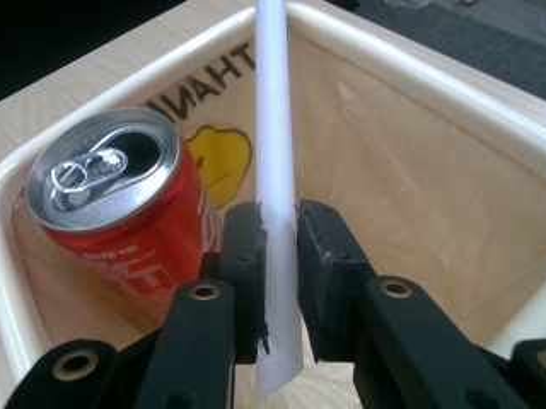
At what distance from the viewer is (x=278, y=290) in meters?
0.089

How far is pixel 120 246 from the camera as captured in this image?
114mm

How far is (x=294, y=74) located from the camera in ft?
0.586

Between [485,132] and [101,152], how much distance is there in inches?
4.95

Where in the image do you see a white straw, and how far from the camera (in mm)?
(273, 128), 108 mm

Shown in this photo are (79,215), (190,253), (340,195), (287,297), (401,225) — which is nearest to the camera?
(287,297)

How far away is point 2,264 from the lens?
0.112 m

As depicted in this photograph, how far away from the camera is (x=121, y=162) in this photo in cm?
12.3

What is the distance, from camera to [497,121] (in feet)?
0.379

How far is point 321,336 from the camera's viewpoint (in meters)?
0.079

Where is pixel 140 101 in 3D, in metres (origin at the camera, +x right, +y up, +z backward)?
(-0.056, 0.044, -0.153)

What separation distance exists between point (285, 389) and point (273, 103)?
0.565ft

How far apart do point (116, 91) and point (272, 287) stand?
0.354ft

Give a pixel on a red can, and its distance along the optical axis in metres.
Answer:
[121,200], 0.113 metres

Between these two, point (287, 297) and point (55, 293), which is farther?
point (55, 293)

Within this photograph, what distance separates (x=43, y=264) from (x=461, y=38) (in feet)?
5.134

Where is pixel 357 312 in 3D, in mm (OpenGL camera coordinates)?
(17, -21, -75)

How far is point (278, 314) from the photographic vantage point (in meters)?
0.087

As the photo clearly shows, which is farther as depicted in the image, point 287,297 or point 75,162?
point 75,162
